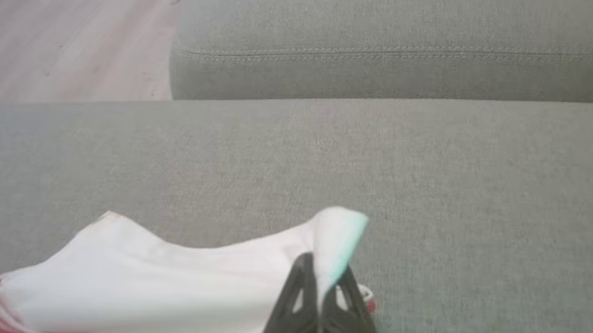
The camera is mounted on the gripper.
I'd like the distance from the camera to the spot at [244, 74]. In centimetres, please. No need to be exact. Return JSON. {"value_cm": 47}
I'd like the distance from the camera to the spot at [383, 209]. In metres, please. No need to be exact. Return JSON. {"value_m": 0.23}
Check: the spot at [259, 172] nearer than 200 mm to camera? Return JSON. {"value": false}
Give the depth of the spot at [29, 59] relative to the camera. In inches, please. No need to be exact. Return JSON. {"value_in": 50}
